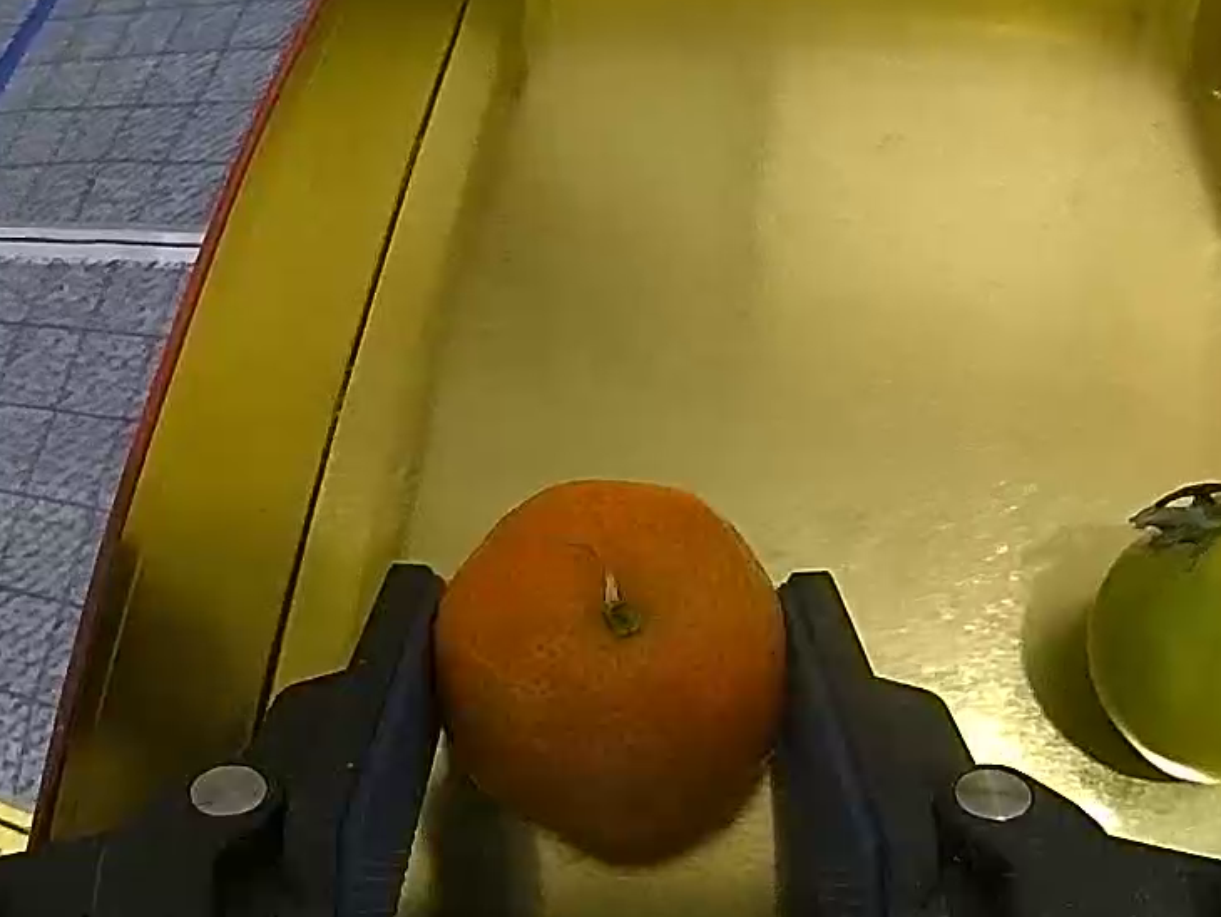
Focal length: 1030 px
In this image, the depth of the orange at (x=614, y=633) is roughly 0.098 meters.
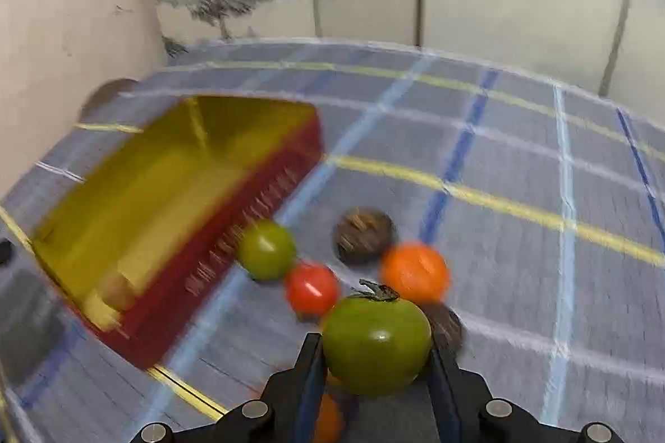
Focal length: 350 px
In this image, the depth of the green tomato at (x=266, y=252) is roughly 0.193 meters.
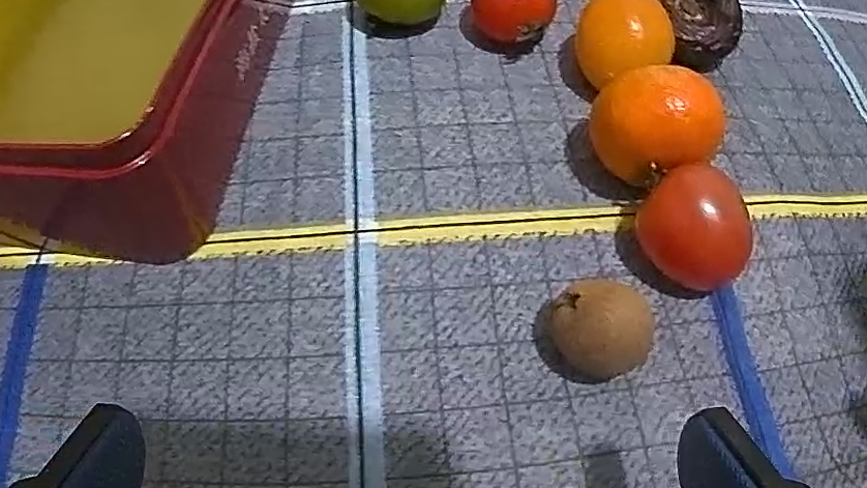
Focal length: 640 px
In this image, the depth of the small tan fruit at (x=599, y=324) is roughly 0.141 meters.
